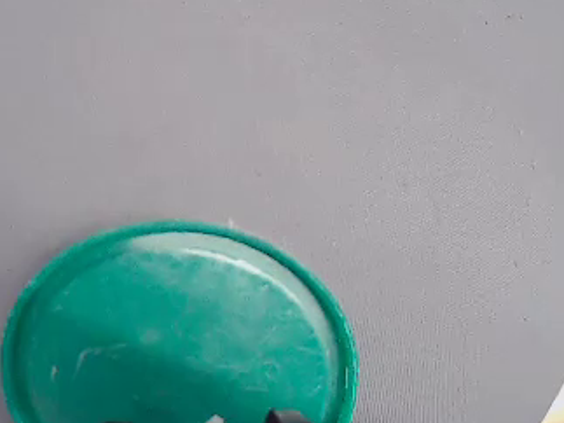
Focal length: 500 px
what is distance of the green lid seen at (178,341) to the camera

About 4.1 inches

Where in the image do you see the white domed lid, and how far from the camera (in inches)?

No white domed lid in this image

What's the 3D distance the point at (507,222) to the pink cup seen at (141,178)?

Can't see any pink cup

